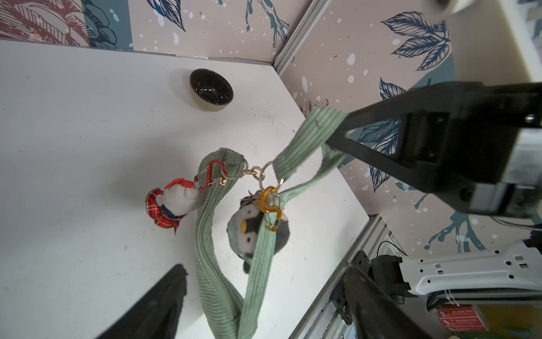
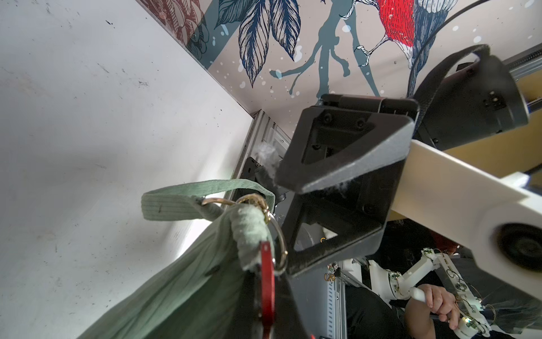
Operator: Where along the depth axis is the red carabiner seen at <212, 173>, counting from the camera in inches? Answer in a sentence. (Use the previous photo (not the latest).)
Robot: From where the picture was taken, the red carabiner seen at <212, 173> is about 8.8 inches away.
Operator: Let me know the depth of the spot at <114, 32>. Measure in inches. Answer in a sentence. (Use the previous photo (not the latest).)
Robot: Along the camera's viewing axis, the spot at <114, 32> is 18.1 inches out.
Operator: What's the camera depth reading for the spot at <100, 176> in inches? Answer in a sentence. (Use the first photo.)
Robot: The distance from the camera to the spot at <100, 176> comes out to 12.9 inches.
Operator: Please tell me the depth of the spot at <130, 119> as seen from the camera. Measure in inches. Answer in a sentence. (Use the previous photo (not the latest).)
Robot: The range from the camera to the spot at <130, 119> is 15.7 inches.
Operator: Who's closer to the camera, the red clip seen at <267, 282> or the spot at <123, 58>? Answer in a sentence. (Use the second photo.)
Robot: Of the red clip seen at <267, 282> and the spot at <123, 58>, the shallower in depth is the red clip seen at <267, 282>.
